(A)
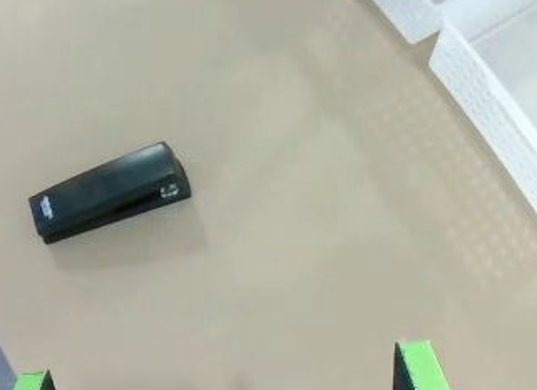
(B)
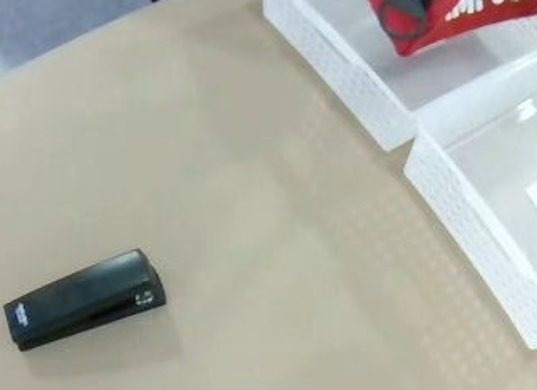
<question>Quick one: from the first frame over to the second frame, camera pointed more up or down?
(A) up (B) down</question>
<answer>A</answer>
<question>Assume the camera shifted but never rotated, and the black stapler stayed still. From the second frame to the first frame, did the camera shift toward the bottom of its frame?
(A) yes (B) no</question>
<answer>A</answer>
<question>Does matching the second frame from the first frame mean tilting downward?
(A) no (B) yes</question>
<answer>A</answer>
